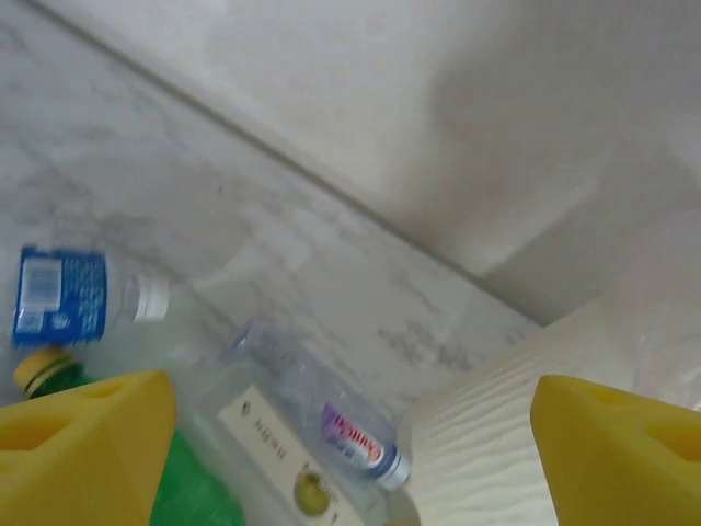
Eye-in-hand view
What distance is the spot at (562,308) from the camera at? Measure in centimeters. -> 73.7 cm.
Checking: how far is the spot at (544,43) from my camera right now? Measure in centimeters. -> Roughly 43.2 cm from the viewpoint.
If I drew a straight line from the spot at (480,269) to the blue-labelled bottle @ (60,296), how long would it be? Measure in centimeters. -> Approximately 57.9 cm.
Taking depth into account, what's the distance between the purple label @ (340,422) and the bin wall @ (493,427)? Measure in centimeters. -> Roughly 11.4 cm in a straight line.
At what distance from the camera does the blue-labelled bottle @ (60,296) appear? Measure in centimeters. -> Around 25.2 cm.
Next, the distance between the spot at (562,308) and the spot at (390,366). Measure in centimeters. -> Roughly 42.3 cm.
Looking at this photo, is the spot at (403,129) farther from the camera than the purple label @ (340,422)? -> Yep.
